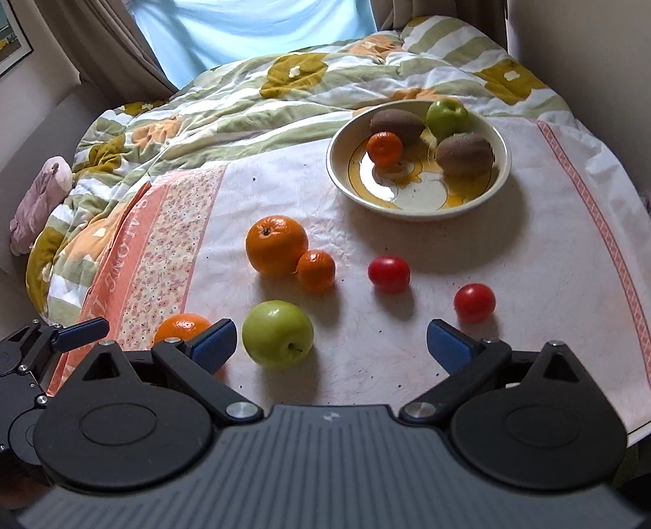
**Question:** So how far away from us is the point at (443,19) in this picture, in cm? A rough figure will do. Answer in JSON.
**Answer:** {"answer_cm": 82}

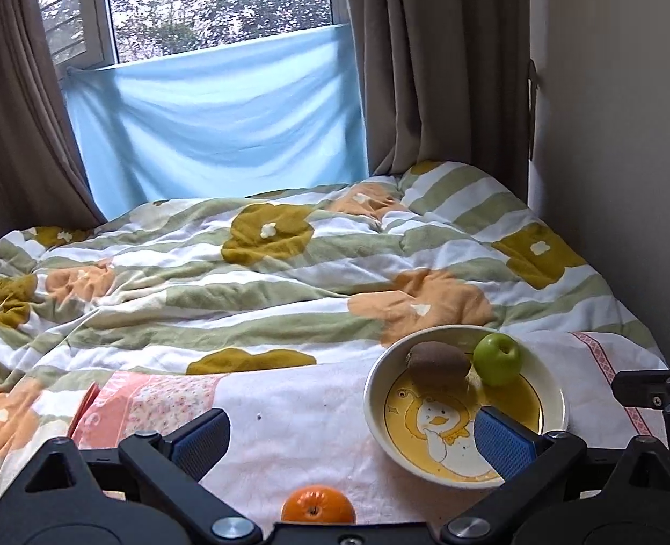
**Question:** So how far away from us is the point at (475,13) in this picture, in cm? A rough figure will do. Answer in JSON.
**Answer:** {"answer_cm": 110}

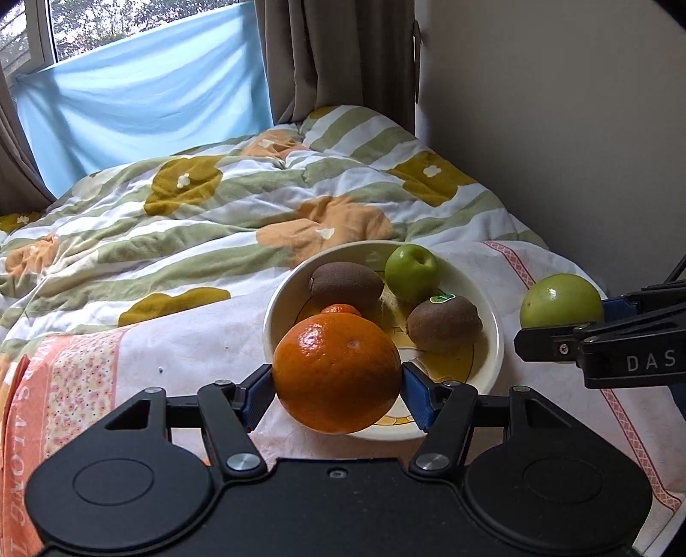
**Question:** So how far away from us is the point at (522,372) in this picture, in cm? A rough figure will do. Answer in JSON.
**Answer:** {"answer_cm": 25}

